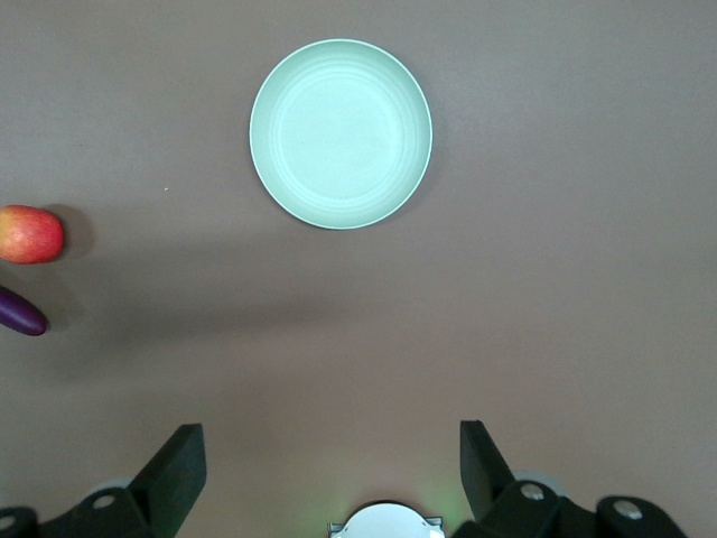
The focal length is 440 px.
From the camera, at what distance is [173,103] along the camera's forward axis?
0.547 m

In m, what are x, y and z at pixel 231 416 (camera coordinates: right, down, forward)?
(-0.197, 0.221, 0.655)

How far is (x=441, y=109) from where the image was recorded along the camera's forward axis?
0.545 m

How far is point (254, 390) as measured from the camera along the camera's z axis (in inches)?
25.35

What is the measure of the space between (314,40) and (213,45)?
0.409 feet

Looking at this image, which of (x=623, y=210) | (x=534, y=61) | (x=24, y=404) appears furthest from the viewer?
(x=24, y=404)

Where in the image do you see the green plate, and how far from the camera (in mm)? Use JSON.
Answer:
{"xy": [340, 131], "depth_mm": 549}

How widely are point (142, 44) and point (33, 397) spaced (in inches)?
21.11

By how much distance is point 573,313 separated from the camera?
0.611 metres

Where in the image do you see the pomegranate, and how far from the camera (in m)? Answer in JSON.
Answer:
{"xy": [28, 233], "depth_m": 0.523}

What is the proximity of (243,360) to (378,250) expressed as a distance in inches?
10.00

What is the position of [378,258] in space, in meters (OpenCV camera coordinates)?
(0.023, -0.017, 0.593)

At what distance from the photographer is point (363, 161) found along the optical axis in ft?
1.830

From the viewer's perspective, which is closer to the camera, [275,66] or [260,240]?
[275,66]

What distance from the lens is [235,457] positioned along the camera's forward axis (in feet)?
2.205

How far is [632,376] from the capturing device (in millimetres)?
634

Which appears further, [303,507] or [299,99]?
[303,507]

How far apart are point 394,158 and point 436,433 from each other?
41.1 cm

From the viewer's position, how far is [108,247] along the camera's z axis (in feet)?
1.943
